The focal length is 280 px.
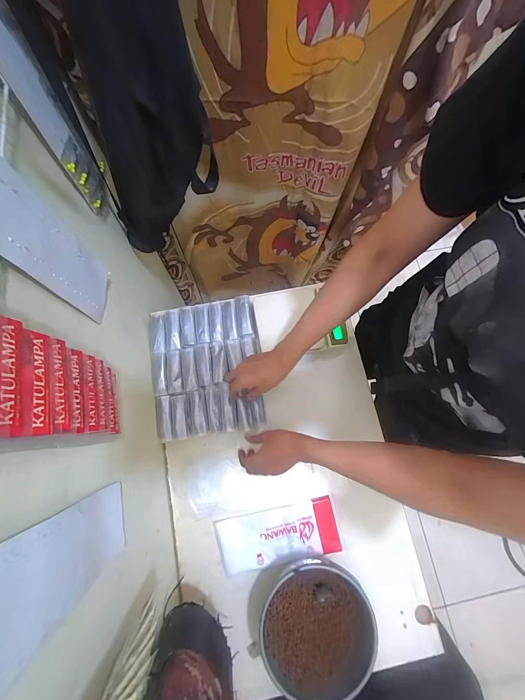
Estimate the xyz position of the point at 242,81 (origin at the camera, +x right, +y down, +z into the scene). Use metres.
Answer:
(-0.039, -0.510, 0.533)

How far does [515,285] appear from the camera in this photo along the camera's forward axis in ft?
0.749

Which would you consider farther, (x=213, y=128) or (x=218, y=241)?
(x=218, y=241)

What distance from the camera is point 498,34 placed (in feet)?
1.489

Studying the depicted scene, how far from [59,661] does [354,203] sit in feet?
3.232

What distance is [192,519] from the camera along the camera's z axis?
598mm

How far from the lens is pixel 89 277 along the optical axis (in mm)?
429

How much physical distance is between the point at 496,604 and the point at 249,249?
173.1 cm

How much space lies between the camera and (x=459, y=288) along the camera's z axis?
0.293 meters

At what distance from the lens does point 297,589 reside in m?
0.533

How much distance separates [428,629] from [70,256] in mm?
942

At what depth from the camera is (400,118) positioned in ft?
1.839

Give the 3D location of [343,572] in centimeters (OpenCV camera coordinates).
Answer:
(14.5, 40.2, 50.6)

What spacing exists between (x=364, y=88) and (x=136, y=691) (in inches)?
35.83

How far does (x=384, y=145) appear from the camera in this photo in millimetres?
609

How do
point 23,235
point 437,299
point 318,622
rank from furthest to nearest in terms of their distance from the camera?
point 318,622 → point 437,299 → point 23,235

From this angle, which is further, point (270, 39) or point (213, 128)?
point (213, 128)

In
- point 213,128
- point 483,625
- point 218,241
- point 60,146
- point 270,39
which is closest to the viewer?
point 60,146

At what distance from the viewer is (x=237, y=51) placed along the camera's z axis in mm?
484

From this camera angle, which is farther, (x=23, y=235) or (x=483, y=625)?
(x=483, y=625)

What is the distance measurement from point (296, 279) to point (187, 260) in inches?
19.07

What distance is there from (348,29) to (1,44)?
49.2 centimetres

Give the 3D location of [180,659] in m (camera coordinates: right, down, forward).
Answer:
(-0.109, 0.409, 0.370)
